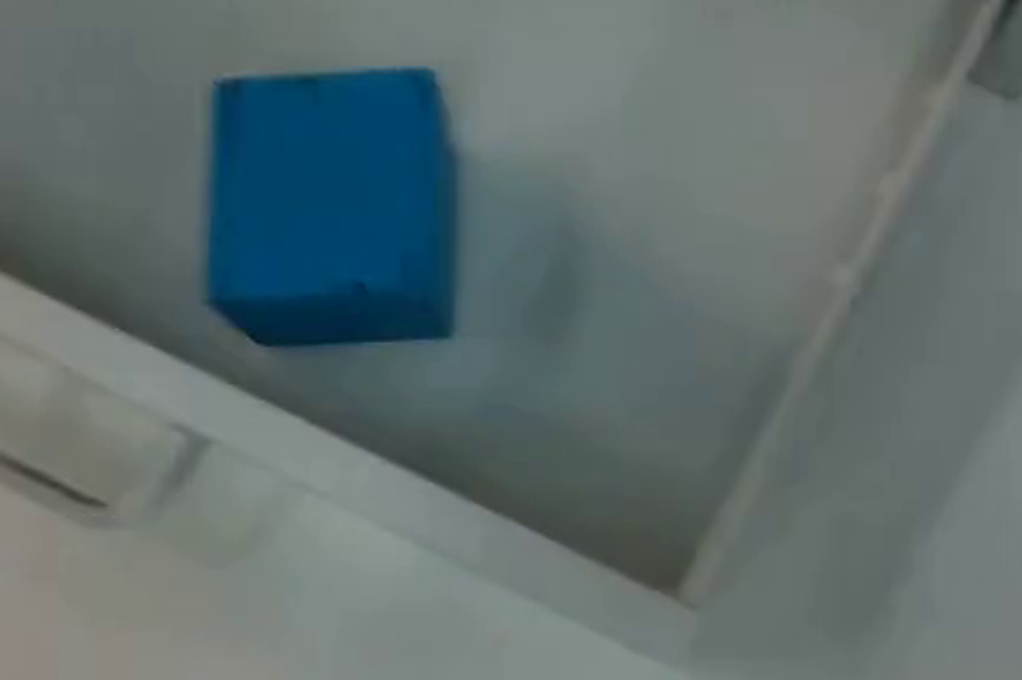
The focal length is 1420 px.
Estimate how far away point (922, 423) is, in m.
0.364
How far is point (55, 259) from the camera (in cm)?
38.4
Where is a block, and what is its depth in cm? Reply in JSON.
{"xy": [331, 207], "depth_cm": 31.7}
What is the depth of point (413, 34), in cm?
39.7
